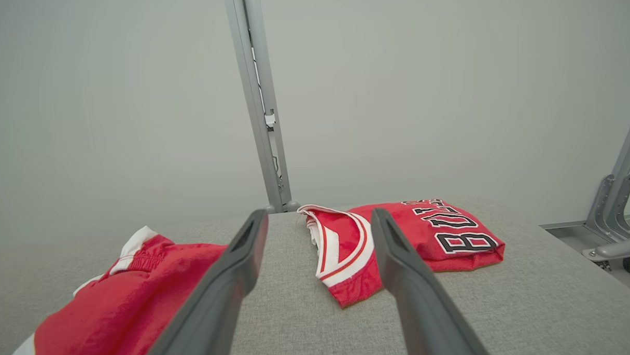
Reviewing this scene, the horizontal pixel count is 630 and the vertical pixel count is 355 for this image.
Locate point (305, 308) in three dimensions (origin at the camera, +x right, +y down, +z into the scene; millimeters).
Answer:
(-9, 125, 245)

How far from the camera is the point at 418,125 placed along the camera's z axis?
2.170ft

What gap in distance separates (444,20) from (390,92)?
190 mm

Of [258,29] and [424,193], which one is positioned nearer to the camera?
[258,29]

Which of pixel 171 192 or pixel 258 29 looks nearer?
pixel 258 29

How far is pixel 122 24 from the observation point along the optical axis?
540 mm

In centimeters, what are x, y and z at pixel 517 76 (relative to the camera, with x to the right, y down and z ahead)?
(49.7, -24.9, 61.0)

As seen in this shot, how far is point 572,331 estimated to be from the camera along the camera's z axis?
200 mm

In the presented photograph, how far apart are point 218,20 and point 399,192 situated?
0.631 meters

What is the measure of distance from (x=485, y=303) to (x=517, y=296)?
0.035 metres

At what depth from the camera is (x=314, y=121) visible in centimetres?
65.2

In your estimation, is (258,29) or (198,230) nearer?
(198,230)

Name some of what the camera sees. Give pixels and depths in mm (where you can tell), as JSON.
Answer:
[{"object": "jersey", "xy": [440, 236], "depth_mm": 288}, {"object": "garment", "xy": [140, 298]}]

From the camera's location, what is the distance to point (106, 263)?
349mm

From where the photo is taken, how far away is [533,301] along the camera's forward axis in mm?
231

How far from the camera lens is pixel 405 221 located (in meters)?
0.311

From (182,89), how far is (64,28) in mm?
281

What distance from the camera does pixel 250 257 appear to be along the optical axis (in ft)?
0.265
